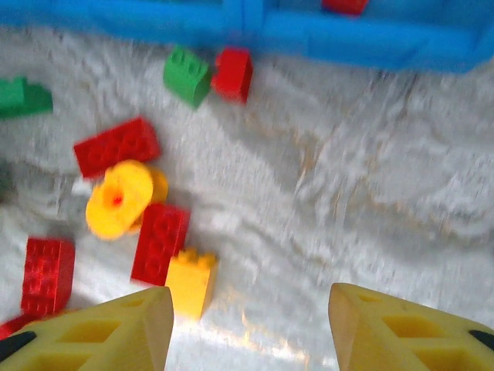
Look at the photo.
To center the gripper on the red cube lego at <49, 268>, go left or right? Left
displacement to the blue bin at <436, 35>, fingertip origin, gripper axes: Right 113 mm / up 77 mm / forward 132 mm
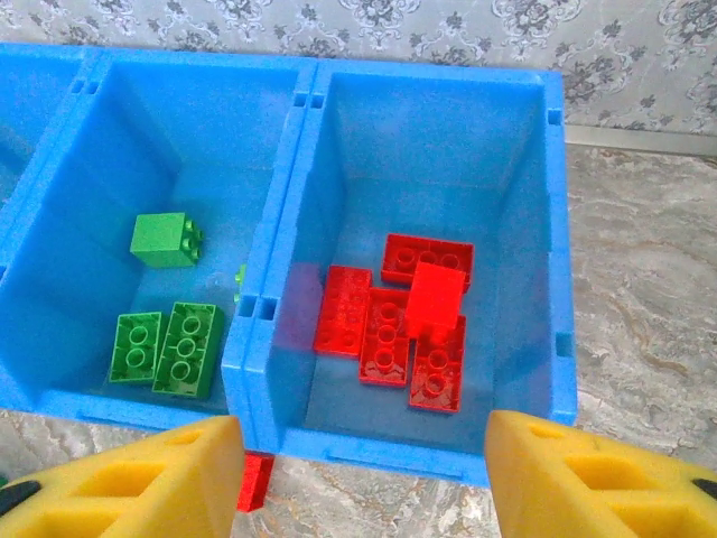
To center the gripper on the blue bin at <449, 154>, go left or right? Right
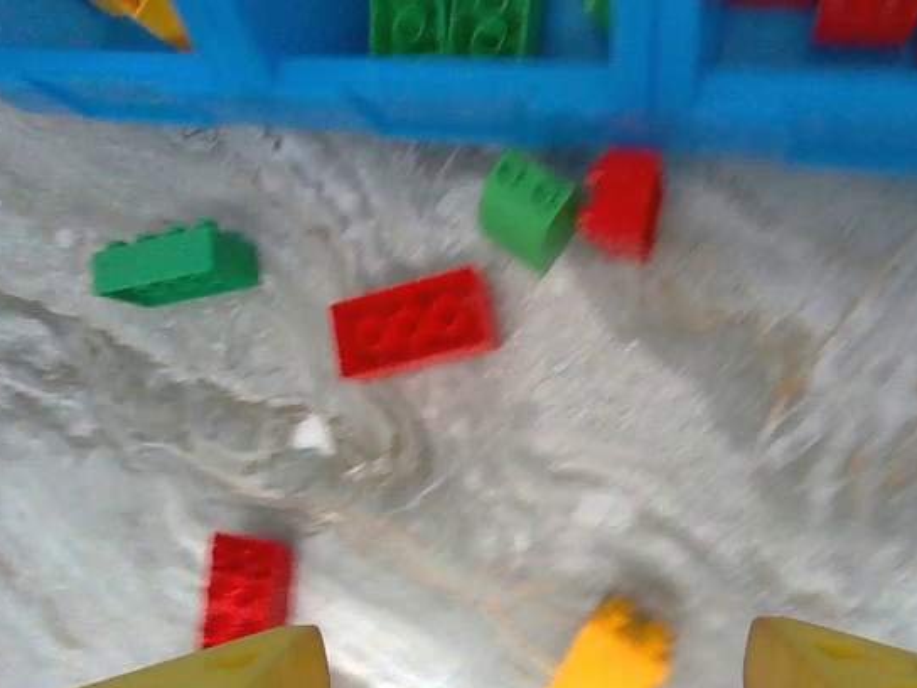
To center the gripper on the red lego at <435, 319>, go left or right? Left
